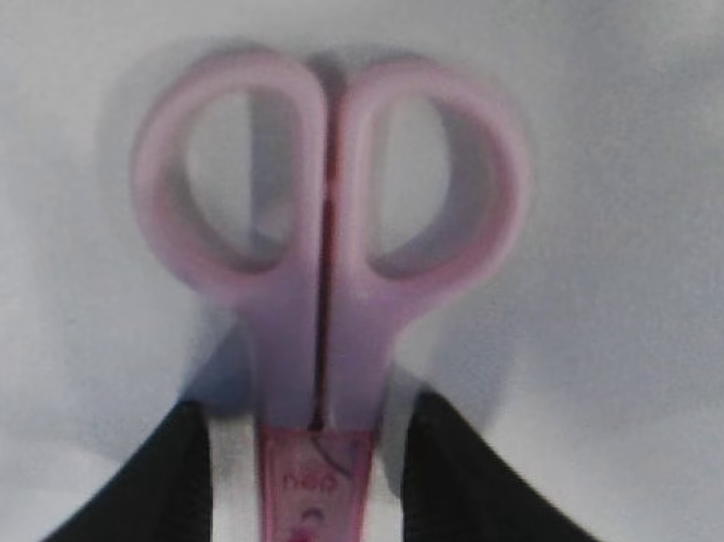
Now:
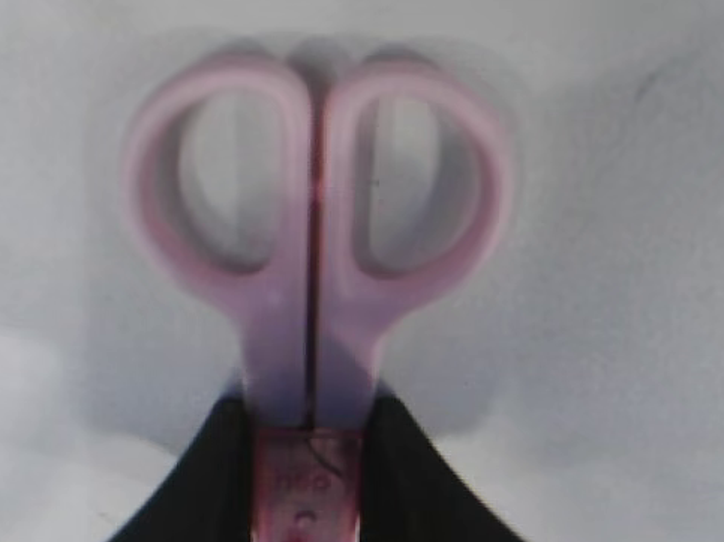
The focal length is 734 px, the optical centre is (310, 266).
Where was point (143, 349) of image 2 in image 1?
[105, 381]
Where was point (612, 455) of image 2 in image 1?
[606, 395]
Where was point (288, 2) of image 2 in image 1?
[145, 10]
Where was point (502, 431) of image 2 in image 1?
[484, 392]
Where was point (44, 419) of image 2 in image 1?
[32, 466]
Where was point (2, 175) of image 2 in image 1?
out of view
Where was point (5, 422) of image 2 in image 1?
out of view
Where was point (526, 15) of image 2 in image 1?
out of view
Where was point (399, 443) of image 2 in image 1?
on the gripper
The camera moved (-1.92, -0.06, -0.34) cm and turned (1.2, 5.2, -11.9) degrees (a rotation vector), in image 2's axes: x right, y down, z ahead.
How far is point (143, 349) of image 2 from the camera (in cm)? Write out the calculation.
Match in image 1: (105, 381)
Lens distortion: small
Corrected for the turn = (105, 381) rotated by (-1.2, -5.2, 11.9) degrees = (9, 347)
Parallax in x = 9 - 143 = -134 px
Pixels from centre = 9 - 310 = -301 px
Depth = (focal length * move right - pixels from centre * move ahead) / parallax = (734 * (-1.92) - (-301) * (-0.34)) / (-134) = (-1409.28 - 102.34) / (-134) = -1511.62 / (-134) = 11.3 cm
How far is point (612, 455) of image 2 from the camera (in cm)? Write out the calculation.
Match in image 1: (606, 395)
Lens distortion: small
Corrected for the turn = (606, 395) rotated by (-1.2, -5.2, 11.9) degrees = (499, 457)
Parallax in x = 499 - 612 = -113 px
Pixels from centre = 499 - 310 = 189 px
Depth = (focal length * move right - pixels from centre * move ahead) / parallax = (734 * (-1.92) - 189 * (-0.34)) / (-113) = (-1409.28 - (-64.26)) / (-113) = -1345.02 / (-113) = 11.9 cm
